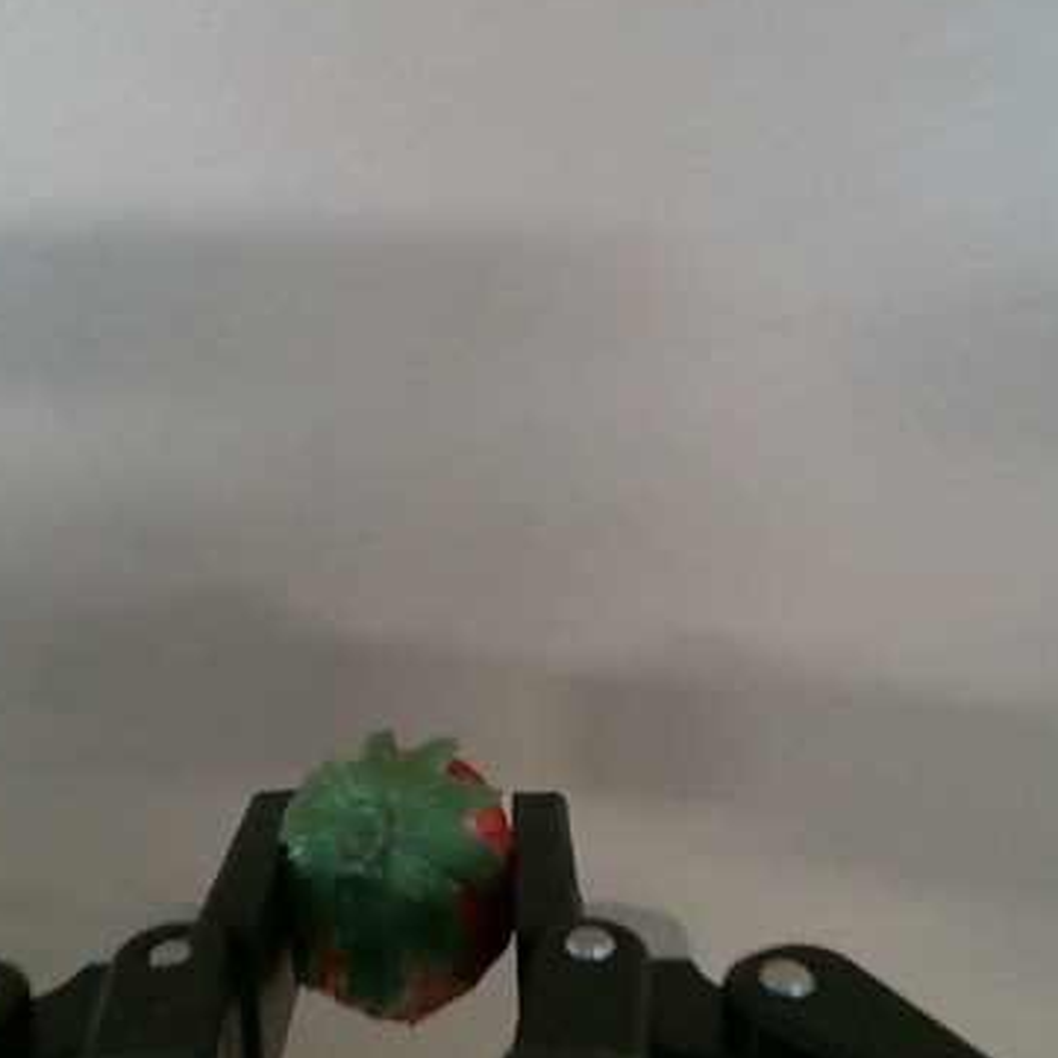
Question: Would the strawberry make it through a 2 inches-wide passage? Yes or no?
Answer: yes

